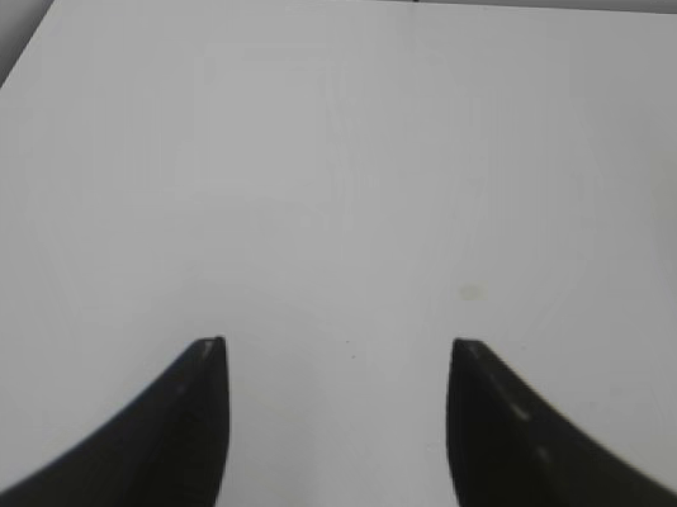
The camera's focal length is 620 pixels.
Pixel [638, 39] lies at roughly 60.9 cm from the camera.
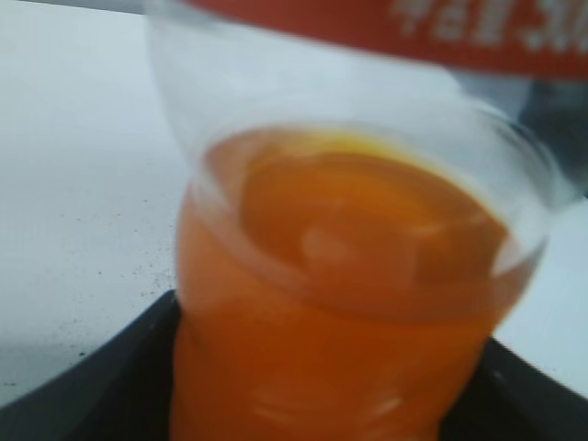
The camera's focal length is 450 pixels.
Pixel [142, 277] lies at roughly 16.6 cm from the camera.
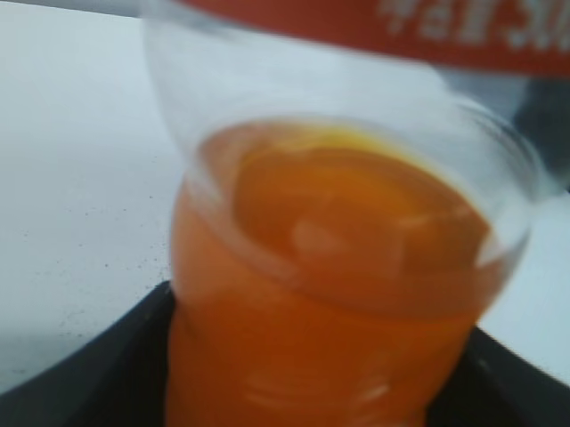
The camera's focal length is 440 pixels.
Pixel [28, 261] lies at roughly 16.5 cm from the camera.
